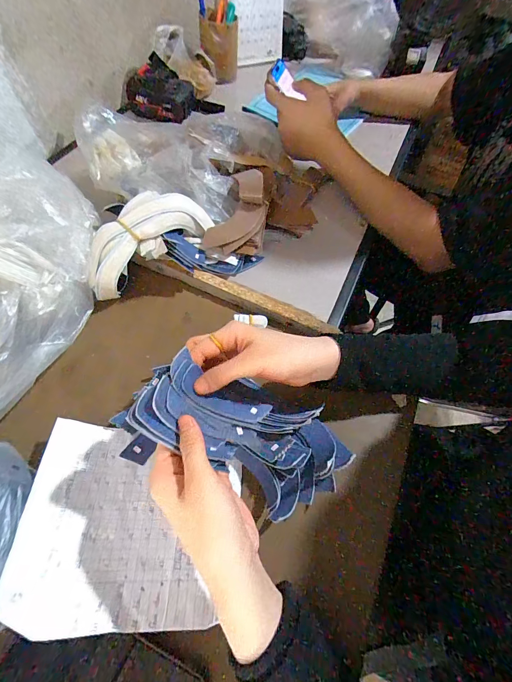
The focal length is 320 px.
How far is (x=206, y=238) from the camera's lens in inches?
16.88

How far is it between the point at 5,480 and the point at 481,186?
2.378 feet

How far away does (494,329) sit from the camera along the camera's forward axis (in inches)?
13.30

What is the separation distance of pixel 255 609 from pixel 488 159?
684 millimetres

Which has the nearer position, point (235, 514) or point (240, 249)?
point (235, 514)

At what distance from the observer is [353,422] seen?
0.38m

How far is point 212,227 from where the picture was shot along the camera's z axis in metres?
0.43

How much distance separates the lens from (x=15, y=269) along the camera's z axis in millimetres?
305

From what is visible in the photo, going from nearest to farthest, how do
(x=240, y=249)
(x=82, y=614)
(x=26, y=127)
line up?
(x=82, y=614) → (x=240, y=249) → (x=26, y=127)

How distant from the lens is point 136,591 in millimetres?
281

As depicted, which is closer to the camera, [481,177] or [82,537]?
[82,537]

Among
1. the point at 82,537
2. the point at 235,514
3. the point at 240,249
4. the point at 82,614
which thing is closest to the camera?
the point at 235,514

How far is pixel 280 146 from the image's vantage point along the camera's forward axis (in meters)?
0.54

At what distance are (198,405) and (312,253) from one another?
313mm

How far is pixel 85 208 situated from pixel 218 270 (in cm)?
19.3

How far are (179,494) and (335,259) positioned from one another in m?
0.40

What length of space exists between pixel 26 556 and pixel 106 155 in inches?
18.72

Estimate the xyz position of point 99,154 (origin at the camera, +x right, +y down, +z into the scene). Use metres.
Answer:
(-0.225, -0.267, 0.455)

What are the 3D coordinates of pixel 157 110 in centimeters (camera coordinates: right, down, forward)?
(-18.6, -43.6, 60.0)

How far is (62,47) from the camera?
1.702 feet

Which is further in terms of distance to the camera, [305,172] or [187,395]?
[305,172]

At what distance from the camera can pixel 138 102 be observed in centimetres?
59.5

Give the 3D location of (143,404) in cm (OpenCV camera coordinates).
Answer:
(-8.6, 4.9, 24.3)
